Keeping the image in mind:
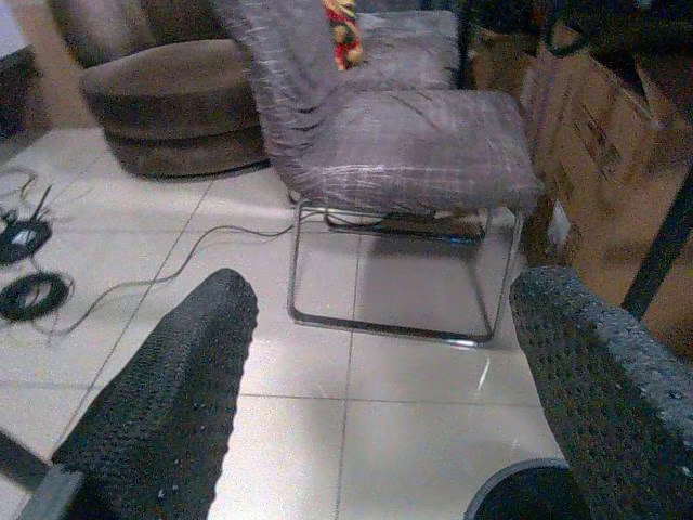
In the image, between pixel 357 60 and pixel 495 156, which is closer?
pixel 495 156

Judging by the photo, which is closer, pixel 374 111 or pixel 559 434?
pixel 559 434

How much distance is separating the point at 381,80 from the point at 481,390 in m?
0.751

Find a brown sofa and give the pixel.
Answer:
(164,103)

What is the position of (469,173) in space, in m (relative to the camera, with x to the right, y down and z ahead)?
(0.196, -0.139, 0.727)

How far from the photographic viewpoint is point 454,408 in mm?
880

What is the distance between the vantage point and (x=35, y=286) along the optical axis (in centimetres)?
122.2

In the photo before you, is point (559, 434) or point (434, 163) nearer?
point (559, 434)

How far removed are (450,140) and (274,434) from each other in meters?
0.657

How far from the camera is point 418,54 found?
1.194 metres

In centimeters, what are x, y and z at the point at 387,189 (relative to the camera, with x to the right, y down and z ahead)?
(6.2, -11.7, 74.5)

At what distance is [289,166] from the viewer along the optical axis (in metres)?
0.772

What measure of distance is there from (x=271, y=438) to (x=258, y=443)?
0.026 metres

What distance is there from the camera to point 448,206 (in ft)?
2.439

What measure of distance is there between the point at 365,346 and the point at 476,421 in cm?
28.5

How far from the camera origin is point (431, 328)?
40.68 inches

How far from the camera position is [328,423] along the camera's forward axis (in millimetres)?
873

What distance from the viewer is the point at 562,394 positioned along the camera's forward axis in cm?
8.1
